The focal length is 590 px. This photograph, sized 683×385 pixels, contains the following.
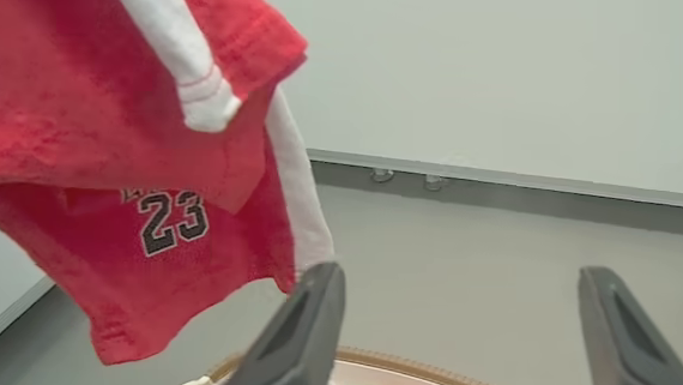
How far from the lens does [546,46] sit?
678 mm

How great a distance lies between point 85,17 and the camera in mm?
179

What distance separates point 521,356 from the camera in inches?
24.96

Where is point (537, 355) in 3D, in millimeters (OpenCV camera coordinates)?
(220, 184, 630)

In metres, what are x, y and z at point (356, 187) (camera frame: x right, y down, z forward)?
(0.027, -0.007, 0.971)

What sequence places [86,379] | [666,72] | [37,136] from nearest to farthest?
[37,136] < [666,72] < [86,379]

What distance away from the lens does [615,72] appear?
65.8 cm

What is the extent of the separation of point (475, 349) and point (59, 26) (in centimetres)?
57.8

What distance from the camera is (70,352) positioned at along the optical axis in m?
0.782

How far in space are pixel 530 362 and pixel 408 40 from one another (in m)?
0.424

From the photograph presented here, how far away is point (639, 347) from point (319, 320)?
51 mm

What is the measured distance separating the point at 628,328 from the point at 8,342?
89.0 cm

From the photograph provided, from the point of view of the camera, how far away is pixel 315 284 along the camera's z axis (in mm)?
105

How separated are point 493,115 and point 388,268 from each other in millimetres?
247

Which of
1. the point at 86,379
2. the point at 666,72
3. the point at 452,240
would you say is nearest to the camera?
the point at 666,72

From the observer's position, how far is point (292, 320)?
0.322 ft

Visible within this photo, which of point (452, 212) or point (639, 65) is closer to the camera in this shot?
point (639, 65)

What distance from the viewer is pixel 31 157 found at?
0.173 meters

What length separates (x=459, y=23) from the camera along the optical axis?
713mm

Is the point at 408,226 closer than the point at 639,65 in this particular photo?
No

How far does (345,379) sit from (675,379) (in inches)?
17.77

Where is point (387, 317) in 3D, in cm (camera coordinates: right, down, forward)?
(5.8, 15.6, 72.6)

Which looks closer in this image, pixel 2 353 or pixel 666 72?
pixel 666 72
